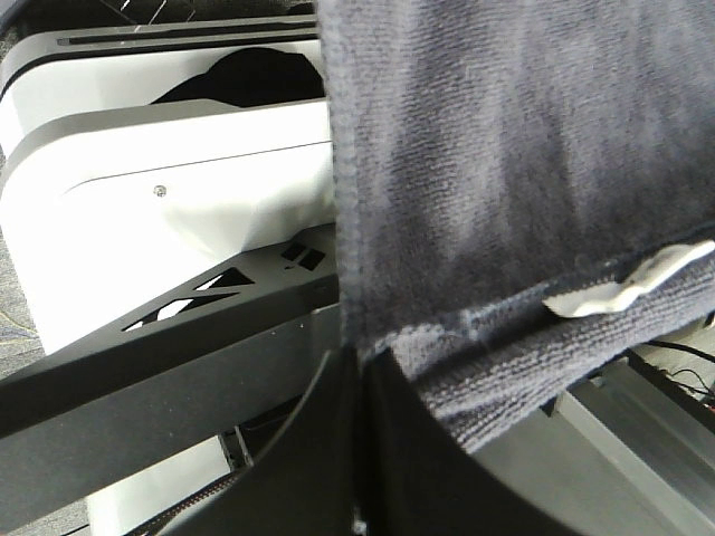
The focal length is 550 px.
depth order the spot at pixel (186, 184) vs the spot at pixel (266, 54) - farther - The spot at pixel (266, 54)
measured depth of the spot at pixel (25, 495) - 223 mm
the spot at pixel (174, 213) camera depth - 405 mm
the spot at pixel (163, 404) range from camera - 253 mm
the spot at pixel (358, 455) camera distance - 98 mm
